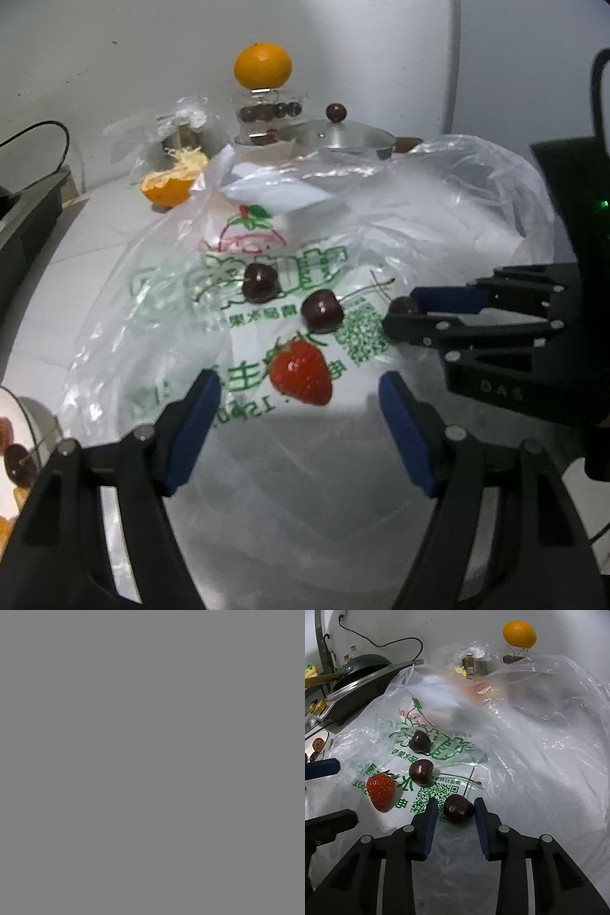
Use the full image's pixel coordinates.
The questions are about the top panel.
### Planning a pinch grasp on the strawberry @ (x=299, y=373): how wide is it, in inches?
1.5 in

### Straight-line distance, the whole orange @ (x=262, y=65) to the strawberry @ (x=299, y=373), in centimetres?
44.7 cm

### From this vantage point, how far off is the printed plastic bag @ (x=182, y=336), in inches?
7.3 in

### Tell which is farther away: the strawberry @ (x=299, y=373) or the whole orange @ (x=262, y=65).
The whole orange

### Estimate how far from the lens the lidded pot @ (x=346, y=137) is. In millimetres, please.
353 mm

